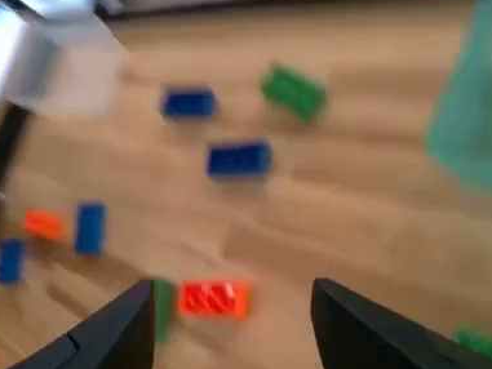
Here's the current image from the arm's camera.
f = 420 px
To slide the green block at <163, 288> toward the stud-up green brick at <292, 92>, which way should I push it, left or right, from the camera's view?
Answer:
Right
From the camera's view, which way should the green block at <163, 288> not be slid if it is meant to get closer to the stud-up green brick at <292, 92> sideways: right or left?
Answer:
Left
If a printer prints this photo starting from its top edge, which of the stud-up green brick at <292, 92> or the orange block at <209, 298> gets printed first?
Answer:
The stud-up green brick
Picture a shutter sliding down over the image from the top. Which gets covered first: the stud-up green brick at <292, 92> or the orange block at <209, 298>?
Answer:
The stud-up green brick
